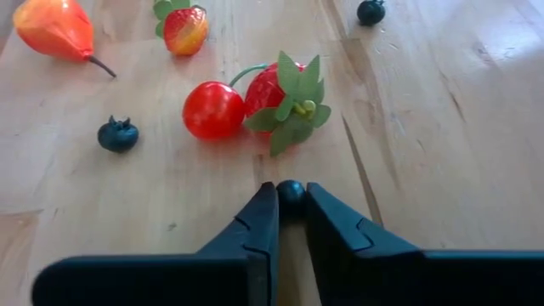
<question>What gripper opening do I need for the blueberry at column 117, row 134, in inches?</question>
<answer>0.6</answer>
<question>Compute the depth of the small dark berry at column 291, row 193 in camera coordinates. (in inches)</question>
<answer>4.1</answer>
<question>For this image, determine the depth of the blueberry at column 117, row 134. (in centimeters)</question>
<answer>11.5</answer>
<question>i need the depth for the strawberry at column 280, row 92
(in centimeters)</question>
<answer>10.2</answer>
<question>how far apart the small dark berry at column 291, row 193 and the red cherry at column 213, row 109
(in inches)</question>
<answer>1.8</answer>
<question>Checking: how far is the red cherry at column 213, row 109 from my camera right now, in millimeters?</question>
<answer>111</answer>
